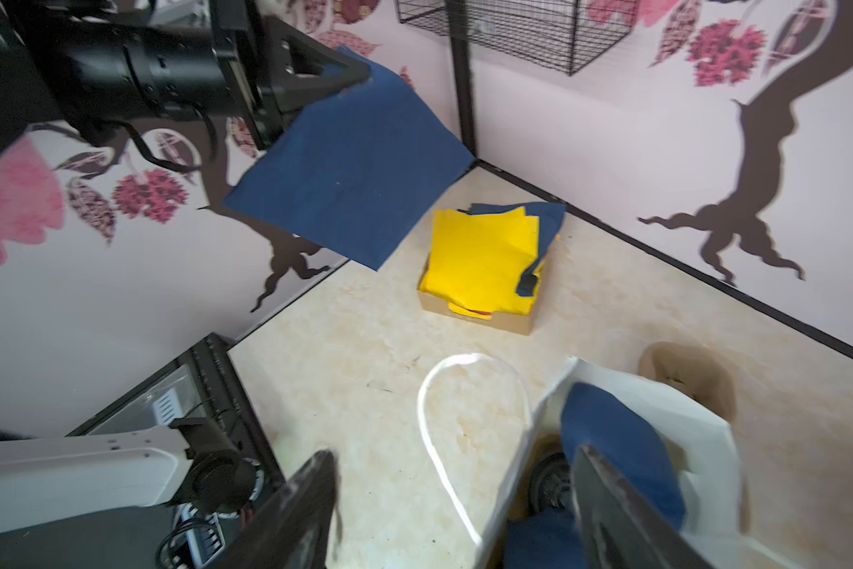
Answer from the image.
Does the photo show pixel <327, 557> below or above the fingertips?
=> Below
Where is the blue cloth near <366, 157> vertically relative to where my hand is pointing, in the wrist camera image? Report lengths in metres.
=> 0.045 meters up
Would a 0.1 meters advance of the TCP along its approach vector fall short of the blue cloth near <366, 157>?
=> Yes
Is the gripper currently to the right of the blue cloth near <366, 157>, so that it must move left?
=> Yes
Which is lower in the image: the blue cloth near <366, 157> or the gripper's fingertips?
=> The gripper's fingertips
